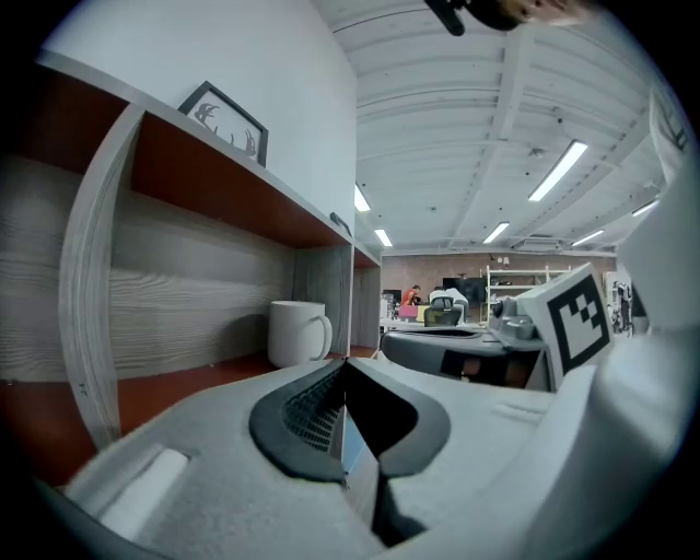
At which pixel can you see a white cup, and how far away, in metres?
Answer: column 298, row 333, 0.201 metres
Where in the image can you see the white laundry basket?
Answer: There isn't a white laundry basket in this view.
